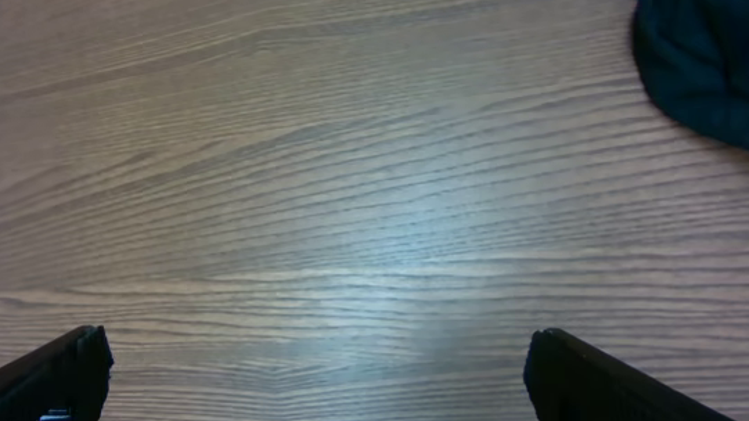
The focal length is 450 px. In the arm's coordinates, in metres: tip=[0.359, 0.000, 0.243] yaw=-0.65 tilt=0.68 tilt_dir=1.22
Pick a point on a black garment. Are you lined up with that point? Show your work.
Black garment: pixel (698, 39)
Going straight down, the gripper lands at: (395, 306)
Offset right in the picture: about 0.203 m
Offset up in the picture: about 0.174 m
Picture right, in the arm's axes = (cos(yaw), sin(yaw)) = (cos(-0.65), sin(-0.65)) = (0.796, -0.605)
Picture up, in the arm's axes = (-sin(yaw), cos(yaw)) = (0.605, 0.796)
Move = offset right * picture right + offset up * picture up = 0.203 * (0.796, -0.605) + 0.174 * (0.605, 0.796) = (0.267, 0.016) m
New position = tip + move = (0.359, 0.000) + (0.267, 0.016) = (0.626, 0.016) m
Distance to move = sqrt(0.267^2 + 0.016^2) = 0.267 m
Lined up (within 0.02 m)? 0.267 >= 0.02, so no
